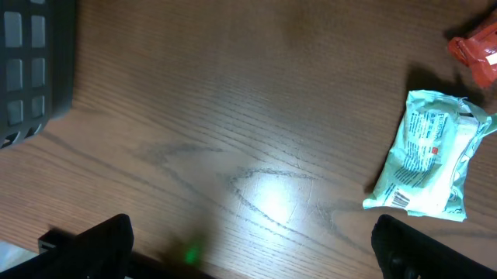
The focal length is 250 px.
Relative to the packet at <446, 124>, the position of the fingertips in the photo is lower.
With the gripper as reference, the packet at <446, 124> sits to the right.
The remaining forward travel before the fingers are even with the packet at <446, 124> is 4 inches.
